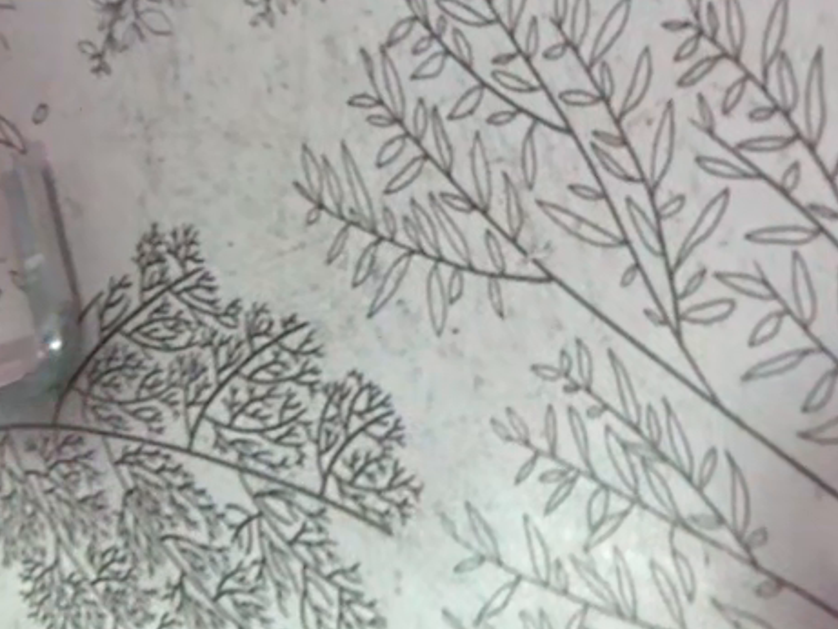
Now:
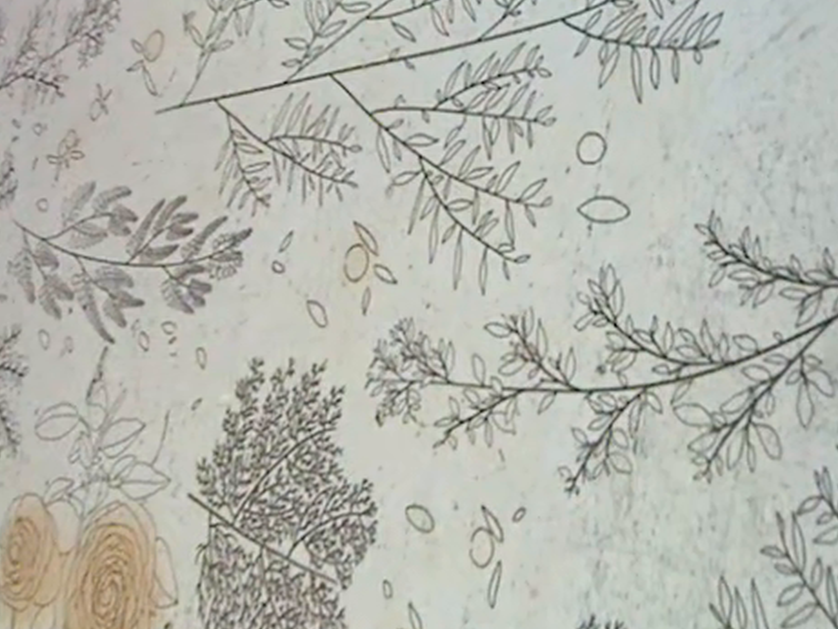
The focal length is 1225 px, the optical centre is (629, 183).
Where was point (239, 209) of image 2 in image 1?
out of view
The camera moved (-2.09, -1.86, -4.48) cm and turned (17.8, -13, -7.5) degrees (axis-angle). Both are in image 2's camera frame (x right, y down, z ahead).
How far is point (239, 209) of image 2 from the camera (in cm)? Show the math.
Match in image 1: out of view, so can't triangulate
Depth by eye ≈ 27.7 cm
